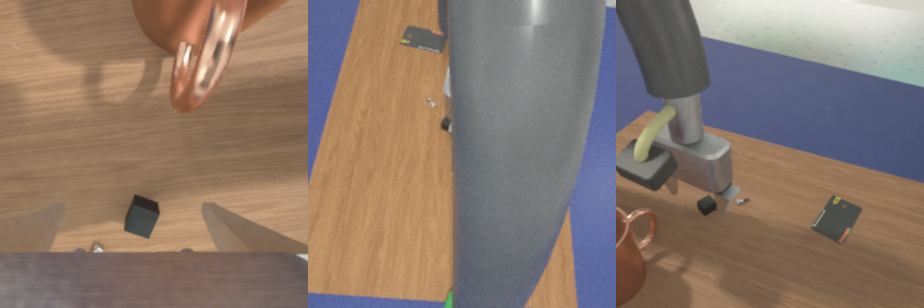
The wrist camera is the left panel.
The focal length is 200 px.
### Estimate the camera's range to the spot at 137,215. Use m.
0.149 metres.

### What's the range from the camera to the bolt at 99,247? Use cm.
16.6 centimetres.

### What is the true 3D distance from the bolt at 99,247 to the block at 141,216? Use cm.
5.2 centimetres.

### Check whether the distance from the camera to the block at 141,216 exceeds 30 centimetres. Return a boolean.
False

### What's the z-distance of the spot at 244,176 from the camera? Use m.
0.167 metres.

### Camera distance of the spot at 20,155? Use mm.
148 millimetres.

